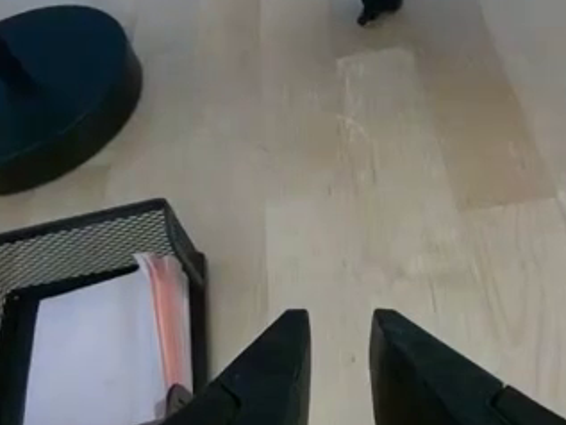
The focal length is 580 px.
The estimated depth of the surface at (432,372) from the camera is 0.079m.
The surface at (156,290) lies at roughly 0.254m from the camera.
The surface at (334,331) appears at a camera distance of 0.250m.
